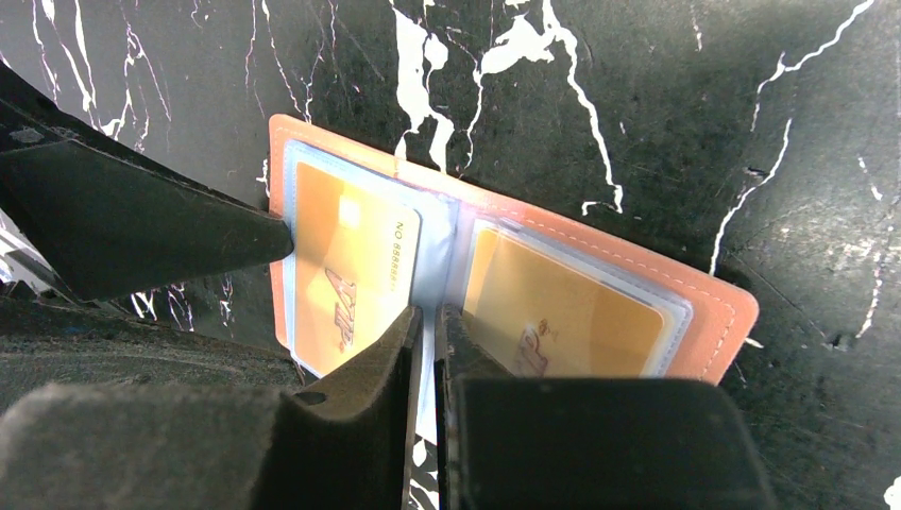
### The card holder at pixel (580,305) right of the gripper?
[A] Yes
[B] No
[A] Yes

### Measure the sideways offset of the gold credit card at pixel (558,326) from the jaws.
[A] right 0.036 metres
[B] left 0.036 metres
[A] right 0.036 metres

